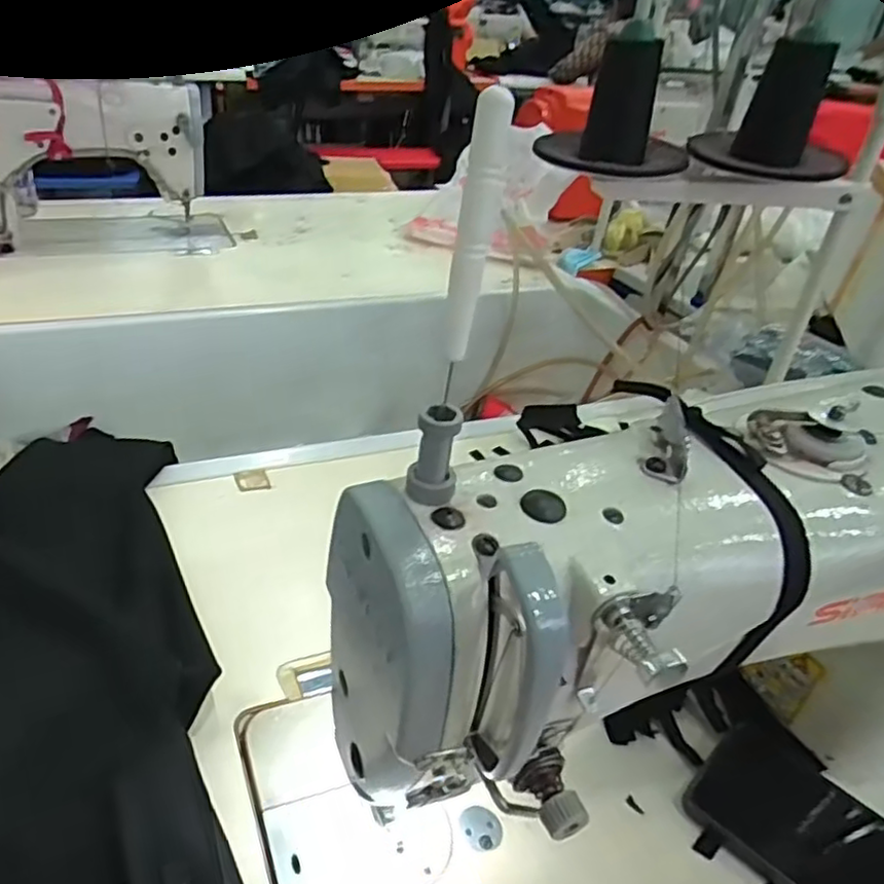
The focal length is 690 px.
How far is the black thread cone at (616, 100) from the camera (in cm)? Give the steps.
Opposite edges: (633, 39), (610, 163)
Actual size ~ 10.2 cm
Size in the image = sqrt((633 - 610)**2 + (163 - 39)**2) = 126 px
Depth = focal length * actual size / size in the image = 690 * 10.2 / 126 = 55.9 cm
